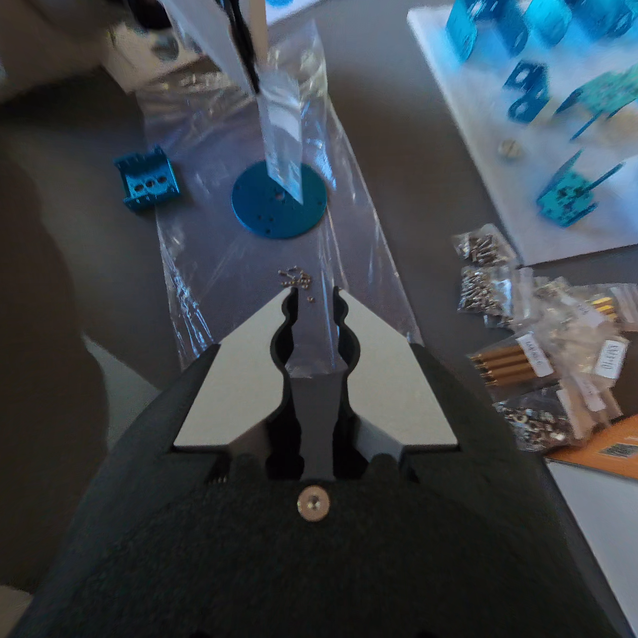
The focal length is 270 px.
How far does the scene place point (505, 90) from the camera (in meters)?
0.268

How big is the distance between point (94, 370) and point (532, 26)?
1.777ft

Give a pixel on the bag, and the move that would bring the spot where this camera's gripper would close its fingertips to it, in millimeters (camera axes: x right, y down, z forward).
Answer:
[283, 138], offset (-19, -86, -2)

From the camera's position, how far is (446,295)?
0.690 ft

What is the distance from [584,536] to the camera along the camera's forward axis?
6.64 inches

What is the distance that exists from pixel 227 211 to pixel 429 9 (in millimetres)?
331

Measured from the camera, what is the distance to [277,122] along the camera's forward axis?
0.476ft

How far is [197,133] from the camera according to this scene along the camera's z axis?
0.243 metres

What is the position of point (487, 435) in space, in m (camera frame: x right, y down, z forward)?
(0.041, 0.028, 0.065)

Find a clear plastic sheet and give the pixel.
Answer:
[241,248]

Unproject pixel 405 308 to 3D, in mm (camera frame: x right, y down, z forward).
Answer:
(67, -8, 206)

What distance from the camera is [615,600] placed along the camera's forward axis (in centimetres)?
16.0

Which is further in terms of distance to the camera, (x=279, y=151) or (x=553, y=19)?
(x=553, y=19)

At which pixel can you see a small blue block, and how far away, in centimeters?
[148, 179], 22.6 centimeters

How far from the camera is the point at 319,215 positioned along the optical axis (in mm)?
224

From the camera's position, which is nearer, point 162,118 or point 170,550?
point 170,550

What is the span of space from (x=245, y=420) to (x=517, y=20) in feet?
1.438

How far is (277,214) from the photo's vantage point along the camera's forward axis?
22.2cm

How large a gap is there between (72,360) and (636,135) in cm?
52.5

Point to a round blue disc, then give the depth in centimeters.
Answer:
(279,207), 22.4 centimeters

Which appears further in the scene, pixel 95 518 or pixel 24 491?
pixel 24 491
